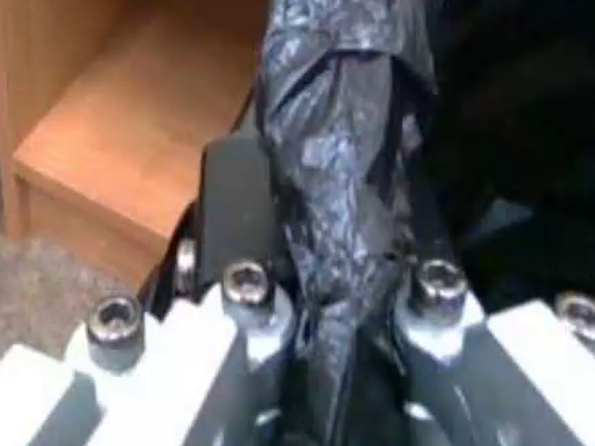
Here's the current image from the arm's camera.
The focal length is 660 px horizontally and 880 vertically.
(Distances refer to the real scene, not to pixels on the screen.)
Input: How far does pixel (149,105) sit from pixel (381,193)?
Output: I get 45 centimetres.
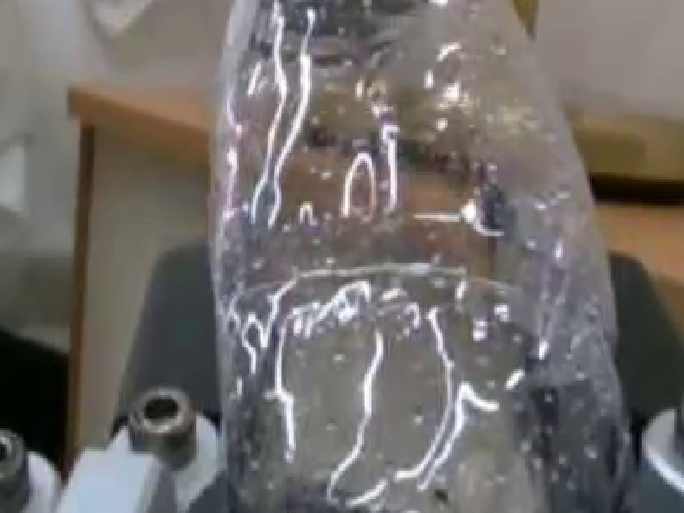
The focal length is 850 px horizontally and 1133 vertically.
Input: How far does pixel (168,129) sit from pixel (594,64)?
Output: I get 42 centimetres.
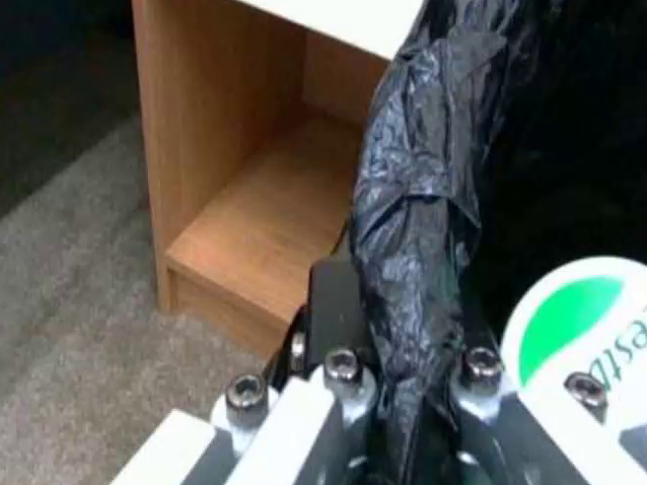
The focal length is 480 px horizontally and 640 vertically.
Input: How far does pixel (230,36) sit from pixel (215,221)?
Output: I get 14 centimetres.
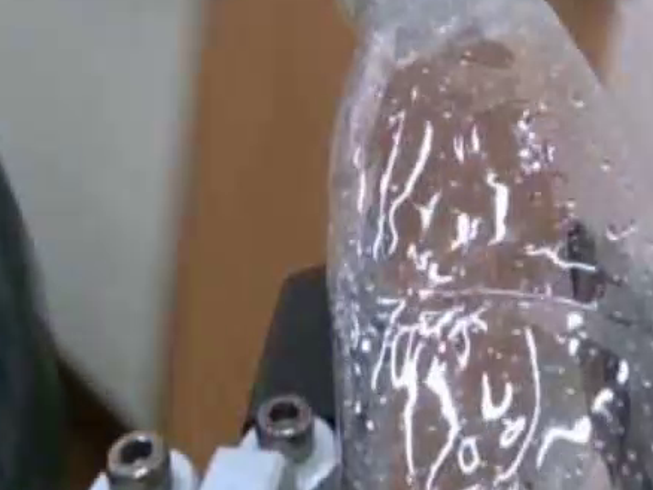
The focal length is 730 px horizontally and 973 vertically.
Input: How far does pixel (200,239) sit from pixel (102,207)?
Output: I get 4 centimetres.
